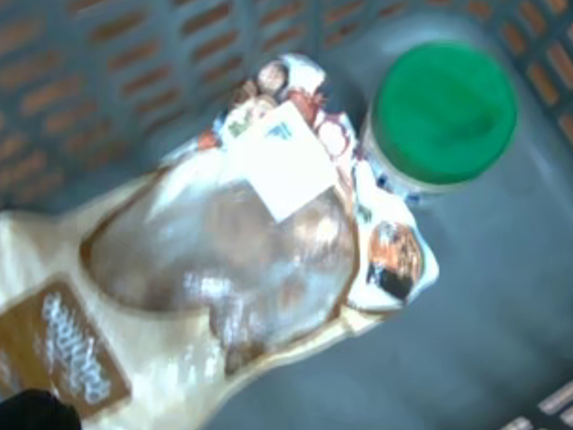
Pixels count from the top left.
What is the distance between the camera and the green round lid? Roughly is fine.
28 cm

Planning a pinch grasp on the green round lid: how wide is it? Roughly is fine.
6 cm

